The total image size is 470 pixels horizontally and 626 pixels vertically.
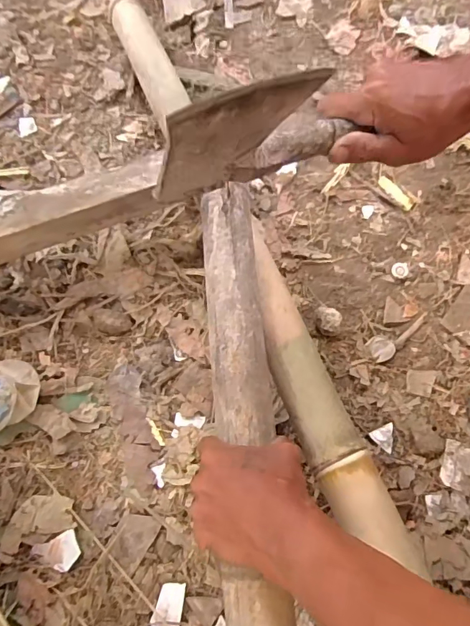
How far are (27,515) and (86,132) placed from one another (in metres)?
0.584

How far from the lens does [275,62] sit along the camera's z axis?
2.697 ft

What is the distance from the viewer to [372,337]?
597mm

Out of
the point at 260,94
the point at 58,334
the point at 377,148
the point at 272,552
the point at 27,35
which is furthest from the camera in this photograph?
the point at 27,35

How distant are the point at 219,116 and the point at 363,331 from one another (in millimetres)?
388

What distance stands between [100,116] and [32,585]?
2.271 ft

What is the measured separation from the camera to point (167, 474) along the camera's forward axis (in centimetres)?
52.7

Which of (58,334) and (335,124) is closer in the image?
(335,124)

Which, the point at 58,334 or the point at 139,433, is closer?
the point at 139,433

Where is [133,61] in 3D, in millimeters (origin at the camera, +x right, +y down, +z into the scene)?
(-160, -395, 807)

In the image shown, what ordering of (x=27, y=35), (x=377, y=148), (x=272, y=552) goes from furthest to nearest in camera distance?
(x=27, y=35), (x=377, y=148), (x=272, y=552)

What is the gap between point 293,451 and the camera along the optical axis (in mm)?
396

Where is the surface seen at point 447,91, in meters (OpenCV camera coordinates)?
(0.180, -0.184, 0.406)

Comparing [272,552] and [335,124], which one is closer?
[272,552]

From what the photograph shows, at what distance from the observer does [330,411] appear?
455 millimetres

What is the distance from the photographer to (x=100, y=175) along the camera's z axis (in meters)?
0.594

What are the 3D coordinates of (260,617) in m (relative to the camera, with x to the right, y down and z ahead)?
(0.020, 0.245, 0.340)

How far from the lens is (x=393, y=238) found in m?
0.664

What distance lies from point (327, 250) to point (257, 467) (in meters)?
0.377

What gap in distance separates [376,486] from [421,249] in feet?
1.210

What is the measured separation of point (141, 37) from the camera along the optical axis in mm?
781

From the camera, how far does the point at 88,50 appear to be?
87.6 cm

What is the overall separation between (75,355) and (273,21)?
662mm
